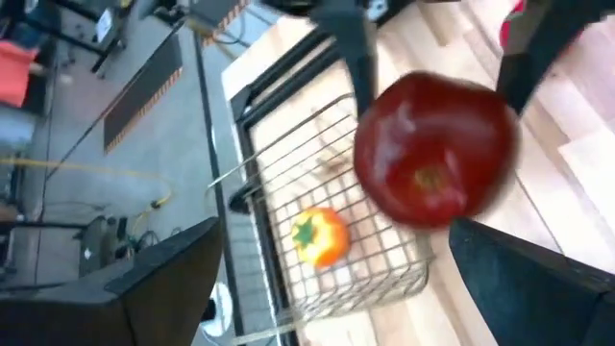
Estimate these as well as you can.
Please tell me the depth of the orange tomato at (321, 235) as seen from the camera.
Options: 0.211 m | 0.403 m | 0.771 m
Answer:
0.403 m
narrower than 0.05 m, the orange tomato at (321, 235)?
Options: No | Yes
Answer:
No
